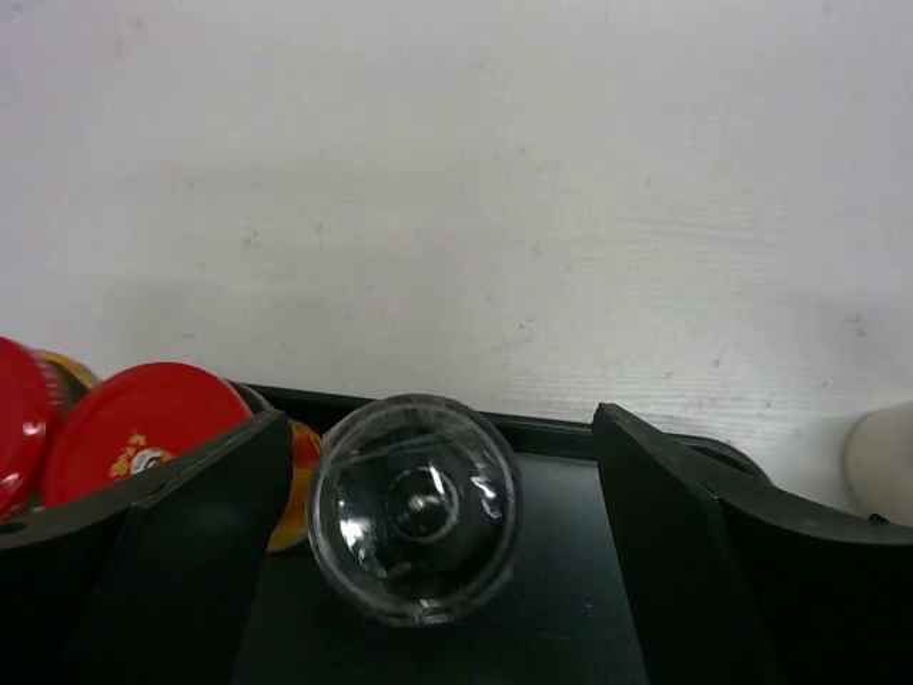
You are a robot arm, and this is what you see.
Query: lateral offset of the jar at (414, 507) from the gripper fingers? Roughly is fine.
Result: left: 7 millimetres
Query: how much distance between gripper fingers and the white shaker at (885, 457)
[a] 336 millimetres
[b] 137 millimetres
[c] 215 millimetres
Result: c
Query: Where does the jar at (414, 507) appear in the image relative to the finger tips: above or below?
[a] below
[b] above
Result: a
